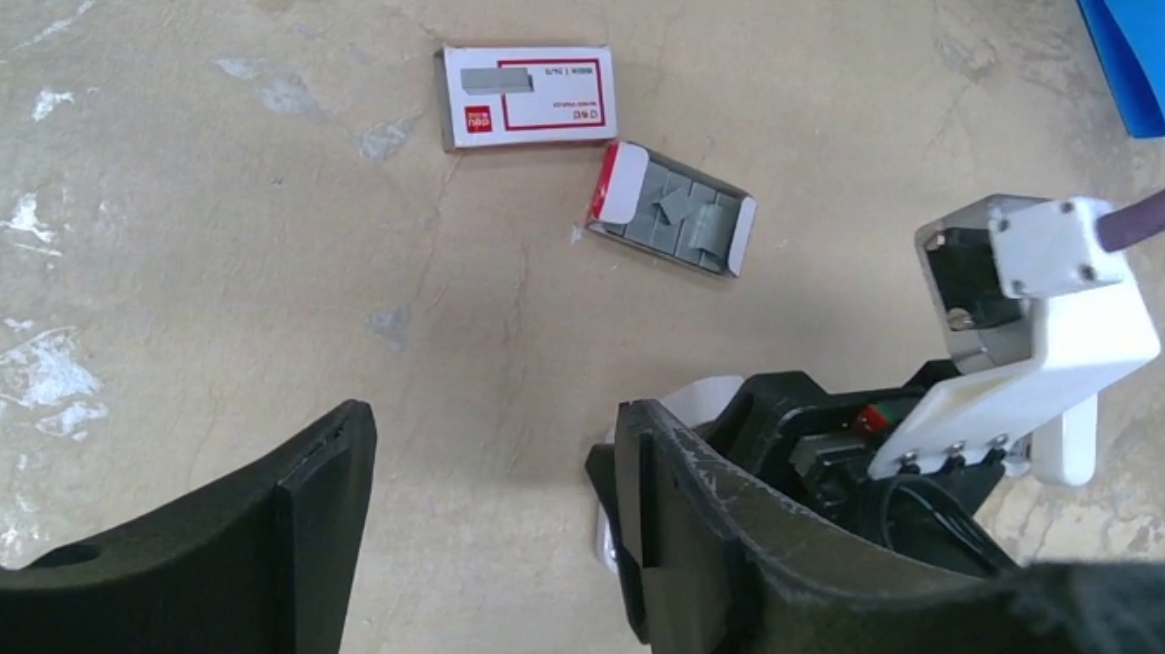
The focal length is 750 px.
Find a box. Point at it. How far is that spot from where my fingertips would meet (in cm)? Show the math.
Where the fingertips would meet: pixel (505, 418), depth ≈ 14.8 cm
Box: pixel (530, 94), depth ≈ 28.5 cm
Forward = object depth - fingertip depth = 28.5 - 14.8 = 13.7 cm
Right of the fingertips ≈ 0.2 cm
Down from the fingertips ≈ -10.0 cm
Distance = sqrt(forward^2 + right^2 + down^2) = sqrt(13.7^2 + 0.2^2 + (-10.0)^2) = 17.0 cm
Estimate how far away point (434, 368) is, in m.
0.290
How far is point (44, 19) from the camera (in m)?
0.237
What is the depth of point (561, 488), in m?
0.312
